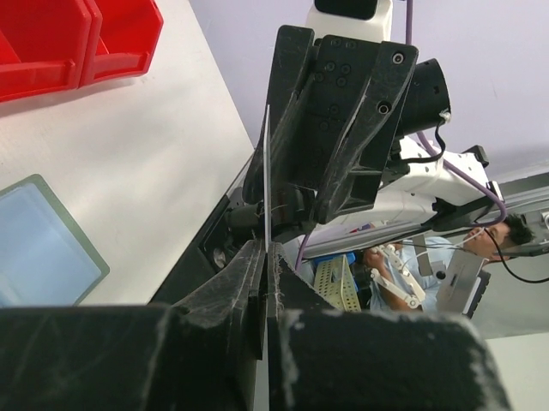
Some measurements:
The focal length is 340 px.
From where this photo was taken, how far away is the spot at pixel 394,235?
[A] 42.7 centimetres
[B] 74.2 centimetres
B
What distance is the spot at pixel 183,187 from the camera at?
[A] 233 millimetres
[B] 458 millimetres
B
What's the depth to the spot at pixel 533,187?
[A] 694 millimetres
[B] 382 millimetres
A
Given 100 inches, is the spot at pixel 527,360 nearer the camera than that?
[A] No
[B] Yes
B
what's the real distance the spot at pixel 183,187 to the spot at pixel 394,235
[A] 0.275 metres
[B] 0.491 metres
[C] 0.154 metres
B
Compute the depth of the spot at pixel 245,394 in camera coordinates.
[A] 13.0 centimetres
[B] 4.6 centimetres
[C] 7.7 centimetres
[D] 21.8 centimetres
C
